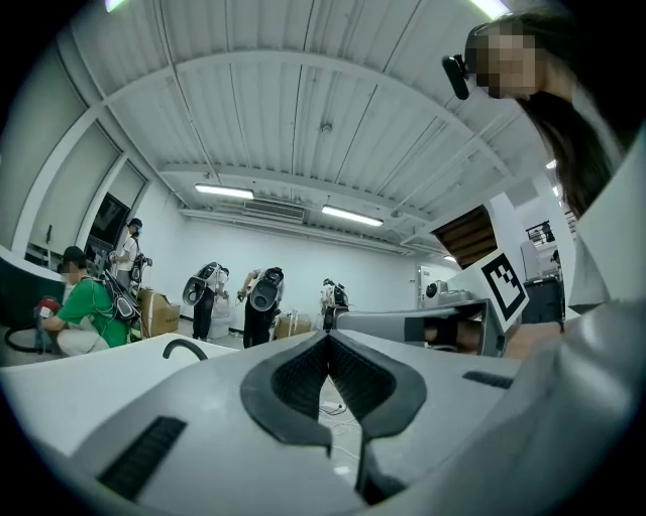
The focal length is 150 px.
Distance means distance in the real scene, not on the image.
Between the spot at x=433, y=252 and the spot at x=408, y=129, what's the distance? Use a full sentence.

The straight-line distance between the spot at x=433, y=252 and the spot at x=408, y=129 is 3.70m.

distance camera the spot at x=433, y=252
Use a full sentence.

Along the camera's viewing axis, the spot at x=433, y=252 is 3.98m out.

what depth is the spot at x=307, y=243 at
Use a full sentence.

Looking through the camera, the spot at x=307, y=243 is about 3.88m away.

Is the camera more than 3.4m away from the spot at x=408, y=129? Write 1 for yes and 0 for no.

0

